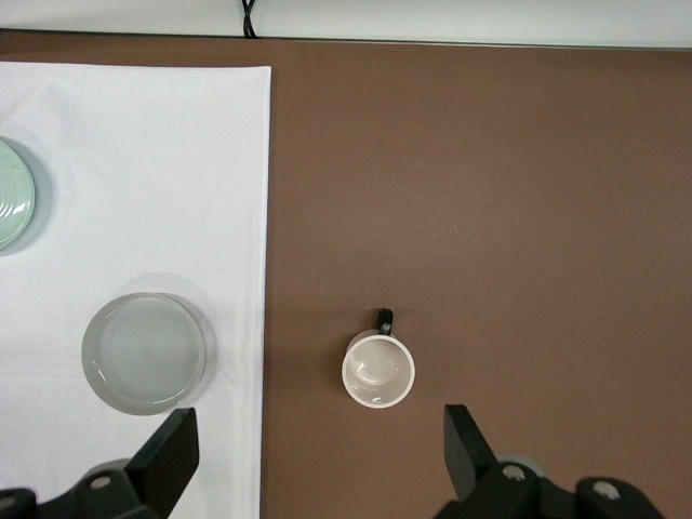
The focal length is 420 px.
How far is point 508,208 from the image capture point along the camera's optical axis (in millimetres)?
626

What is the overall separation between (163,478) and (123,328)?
0.59m

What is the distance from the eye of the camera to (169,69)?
63.6 centimetres

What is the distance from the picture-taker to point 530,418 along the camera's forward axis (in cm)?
62.7

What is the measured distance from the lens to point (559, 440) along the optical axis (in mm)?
626

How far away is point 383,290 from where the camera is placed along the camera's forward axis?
632 mm

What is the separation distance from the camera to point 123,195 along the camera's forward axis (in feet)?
2.10

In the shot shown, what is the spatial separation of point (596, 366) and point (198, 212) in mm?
645

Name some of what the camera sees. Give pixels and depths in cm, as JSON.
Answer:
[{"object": "white mug", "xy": [377, 369], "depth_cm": 62.8}, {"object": "gray plate", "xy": [143, 354], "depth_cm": 63.7}]

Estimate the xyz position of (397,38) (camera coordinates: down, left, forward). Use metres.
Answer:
(-0.337, -0.073, 0.628)

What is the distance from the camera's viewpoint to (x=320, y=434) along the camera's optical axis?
63.5cm

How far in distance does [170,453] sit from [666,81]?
79.5cm

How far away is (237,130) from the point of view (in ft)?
2.08

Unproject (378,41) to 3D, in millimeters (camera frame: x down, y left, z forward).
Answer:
(-333, -46, 630)

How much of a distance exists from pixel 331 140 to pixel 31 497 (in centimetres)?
58.5
